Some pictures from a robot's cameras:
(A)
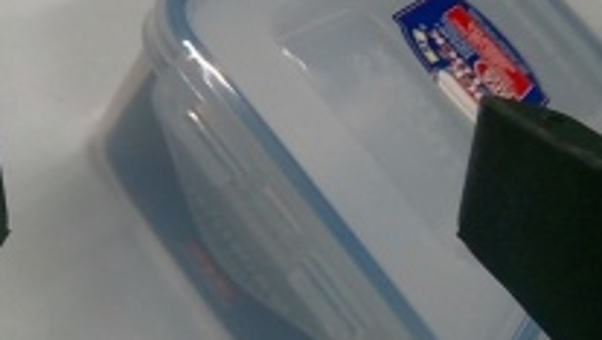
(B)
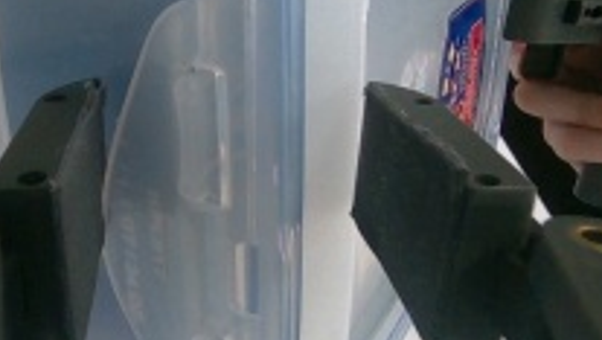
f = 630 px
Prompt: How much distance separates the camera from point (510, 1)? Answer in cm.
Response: Around 25.3 cm.

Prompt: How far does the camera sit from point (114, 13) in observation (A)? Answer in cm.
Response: Roughly 22.6 cm from the viewpoint.

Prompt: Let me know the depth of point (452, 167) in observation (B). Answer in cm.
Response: Point (452, 167) in observation (B) sits about 8.8 cm away.

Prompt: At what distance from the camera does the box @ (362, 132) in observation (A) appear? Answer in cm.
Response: It's roughly 15.9 cm from the lens.

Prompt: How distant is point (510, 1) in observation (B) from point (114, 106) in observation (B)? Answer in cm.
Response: I'd say 18.6 cm.

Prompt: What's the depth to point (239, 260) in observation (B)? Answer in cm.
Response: Close to 10.3 cm.

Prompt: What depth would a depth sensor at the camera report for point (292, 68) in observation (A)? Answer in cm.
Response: 15.7 cm or so.

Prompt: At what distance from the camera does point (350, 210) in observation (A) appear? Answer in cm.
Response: Looks like 14.6 cm.

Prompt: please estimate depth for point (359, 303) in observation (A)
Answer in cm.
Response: Close to 14.2 cm.

